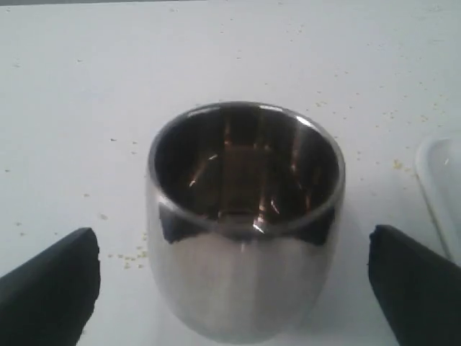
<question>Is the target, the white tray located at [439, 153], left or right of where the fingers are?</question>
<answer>right</answer>
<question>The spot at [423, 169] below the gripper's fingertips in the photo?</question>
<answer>no</answer>
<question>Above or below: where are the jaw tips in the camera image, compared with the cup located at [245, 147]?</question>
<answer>below</answer>
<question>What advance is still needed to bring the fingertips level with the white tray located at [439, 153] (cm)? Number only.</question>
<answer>11.2</answer>
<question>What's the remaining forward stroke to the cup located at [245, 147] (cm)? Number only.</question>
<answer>6.5</answer>
